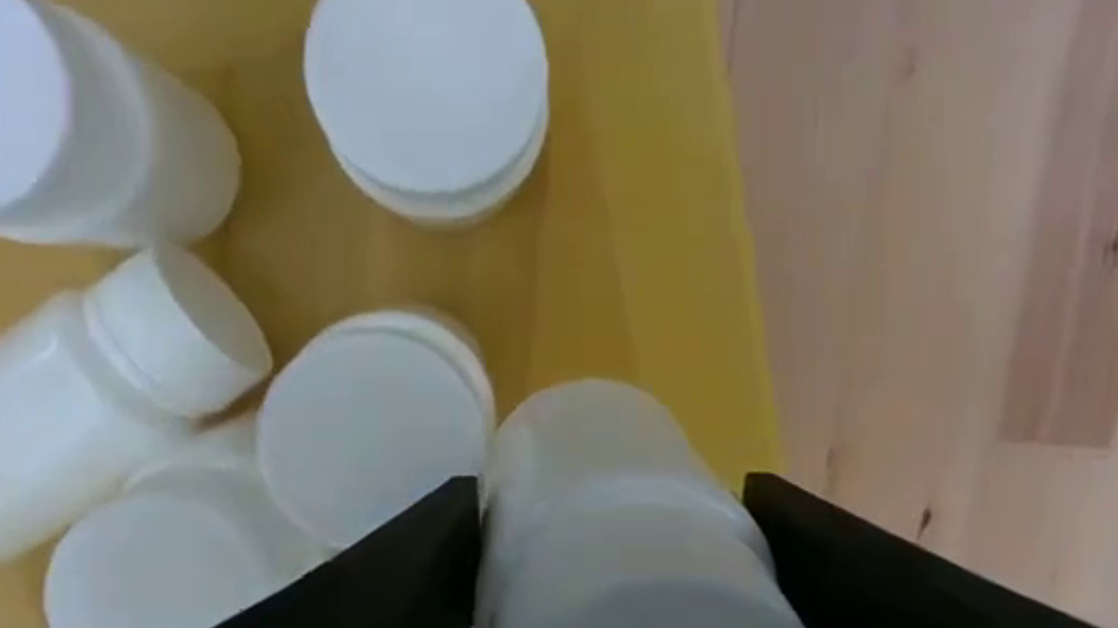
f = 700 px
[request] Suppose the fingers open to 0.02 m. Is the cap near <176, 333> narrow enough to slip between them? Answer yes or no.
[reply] No
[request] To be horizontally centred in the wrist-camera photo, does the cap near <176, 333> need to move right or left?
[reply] Right
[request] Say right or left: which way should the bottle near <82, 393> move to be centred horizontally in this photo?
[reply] Right
